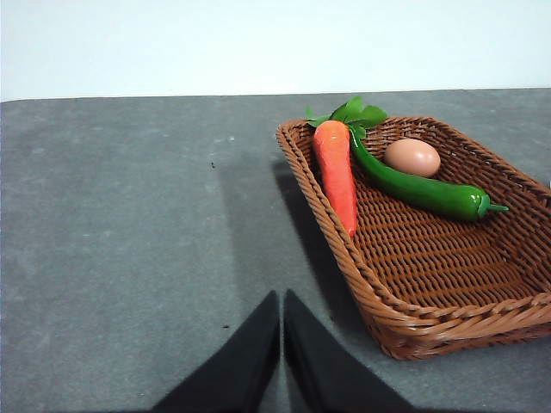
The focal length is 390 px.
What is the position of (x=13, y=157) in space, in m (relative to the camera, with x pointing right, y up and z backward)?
(-0.322, 0.059, -0.471)

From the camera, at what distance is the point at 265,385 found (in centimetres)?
9.4

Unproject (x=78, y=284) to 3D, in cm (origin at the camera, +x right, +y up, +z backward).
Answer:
(-15.4, -5.9, -29.8)

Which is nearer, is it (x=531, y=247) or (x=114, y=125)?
(x=531, y=247)

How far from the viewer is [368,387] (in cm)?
7.1

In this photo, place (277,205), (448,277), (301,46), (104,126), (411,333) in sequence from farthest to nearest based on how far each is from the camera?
(301,46) > (104,126) > (277,205) > (448,277) > (411,333)

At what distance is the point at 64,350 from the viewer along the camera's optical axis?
0.248 metres

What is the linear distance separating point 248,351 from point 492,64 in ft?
2.908

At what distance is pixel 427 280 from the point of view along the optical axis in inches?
11.75

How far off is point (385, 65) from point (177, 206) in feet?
1.763

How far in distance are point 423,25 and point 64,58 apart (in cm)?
62.0

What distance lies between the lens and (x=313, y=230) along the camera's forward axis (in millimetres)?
367

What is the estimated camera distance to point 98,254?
1.074 feet

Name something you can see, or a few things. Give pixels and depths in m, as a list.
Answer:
- basket (430, 259): 0.319 m
- grey table (121, 242): 0.342 m
- green pepper (417, 190): 0.371 m
- carrot (337, 172): 0.366 m
- tan egg (412, 157): 0.412 m

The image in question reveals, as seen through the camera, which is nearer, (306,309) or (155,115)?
(306,309)

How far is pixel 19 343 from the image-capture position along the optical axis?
0.251m

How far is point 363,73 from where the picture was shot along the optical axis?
0.749 metres

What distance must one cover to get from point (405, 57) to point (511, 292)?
577 mm
